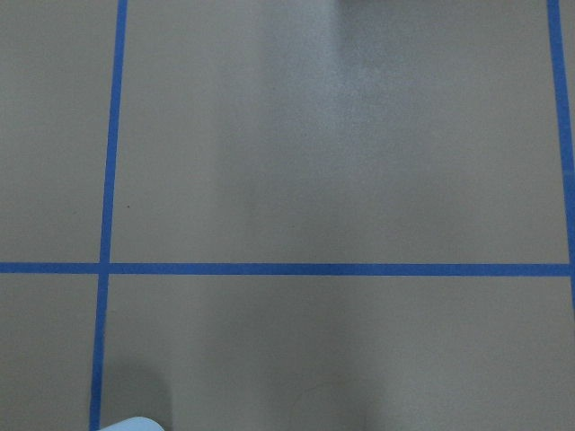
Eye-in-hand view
[request] How far from the camera would you say the surface at column 3, row 15 is?
[reply] 42.9 cm.
[request] Find out if the surface at column 221, row 180 is farther than 20 cm from the camera
[reply] Yes.
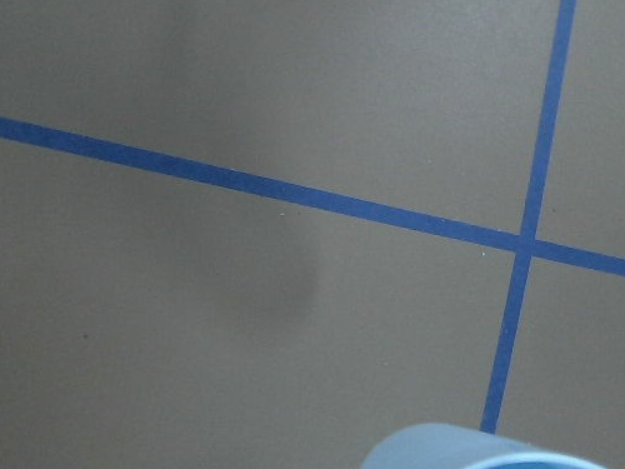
[request] How far from the camera would you say the surface at column 241, row 89 is?
[reply] 30.8 cm.
[request] Find out if the surface at column 486, row 350 is farther than 60 cm from the camera
[reply] No.
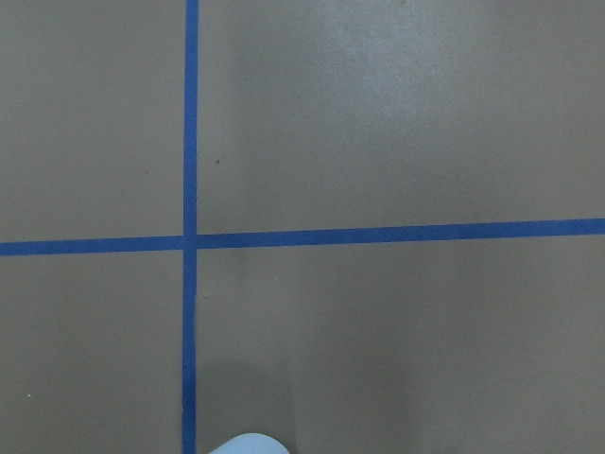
[request] How far from the camera would you say the surface at column 362, row 61 is?
[reply] 30.7 cm.
[request] Find out if the surface at column 97, row 61 is farther than 70 cm from the camera
[reply] No.
